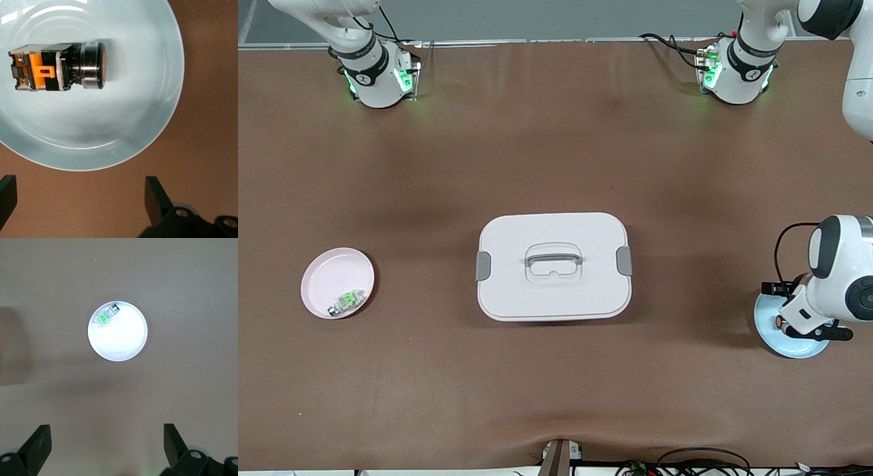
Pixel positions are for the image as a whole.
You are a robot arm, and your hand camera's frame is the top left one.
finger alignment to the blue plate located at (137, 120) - 4.9 centimetres right; 4.6 centimetres up.
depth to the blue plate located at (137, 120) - 19.4 centimetres.
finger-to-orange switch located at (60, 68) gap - 8.9 centimetres.
